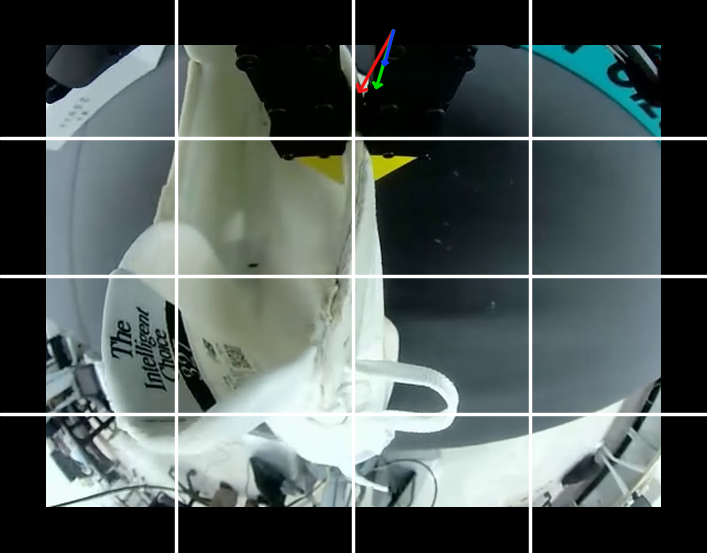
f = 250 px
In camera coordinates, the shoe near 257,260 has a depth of 14 centimeters.
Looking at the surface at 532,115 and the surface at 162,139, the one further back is the surface at 162,139.
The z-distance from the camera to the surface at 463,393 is 18 centimeters.
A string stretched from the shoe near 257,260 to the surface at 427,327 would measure 12 centimeters.
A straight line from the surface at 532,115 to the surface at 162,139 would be 33 centimeters long.
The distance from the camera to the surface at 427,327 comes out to 17 centimeters.
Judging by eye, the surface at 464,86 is 14 centimeters from the camera.
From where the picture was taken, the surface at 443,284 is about 17 centimeters away.
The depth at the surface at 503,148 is 15 centimeters.
